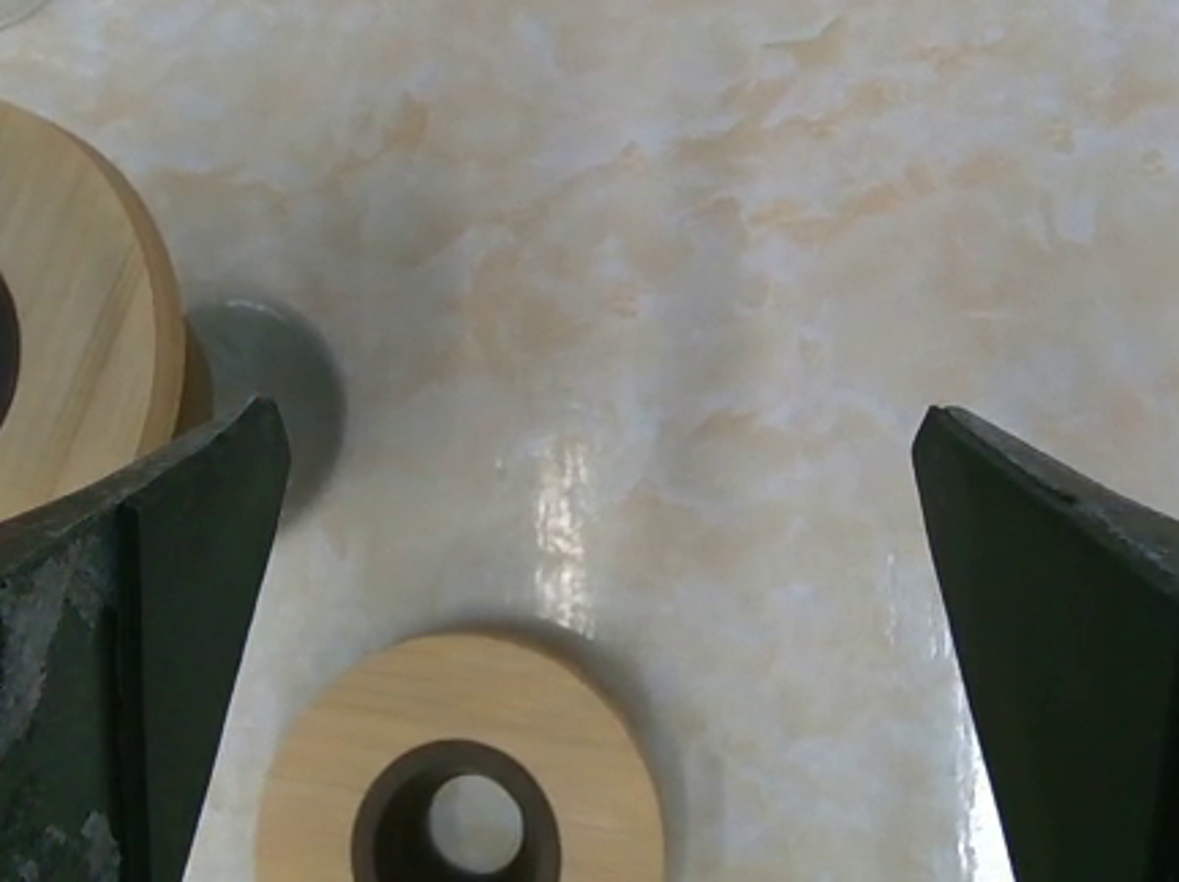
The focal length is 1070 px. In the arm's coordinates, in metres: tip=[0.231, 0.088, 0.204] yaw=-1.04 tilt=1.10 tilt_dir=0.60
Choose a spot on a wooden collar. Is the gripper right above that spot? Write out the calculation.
Wooden collar: pixel (42, 279)
Spot straight below the gripper: (692, 483)
Offset right in the image ≈ -0.123 m
Offset up in the image ≈ 0.037 m
Image right, in the arm's axes = (cos(yaw), sin(yaw)) = (cos(-1.04), sin(-1.04)) = (0.506, -0.862)
Image up, in the arm's axes = (-sin(yaw), cos(yaw)) = (0.862, 0.506)
Move = offset right × image right + offset up × image up = -0.123 × (0.506, -0.862) + 0.037 × (0.862, 0.506) = (-0.030, 0.125) m
Target = tip + move = (0.231, 0.088) + (-0.030, 0.125) = (0.201, 0.213) m
Length of the move = √((-0.030)² + 0.125²) = 0.129 m
Lined up (within 0.02 m)? 0.129 ≥ 0.02, so no
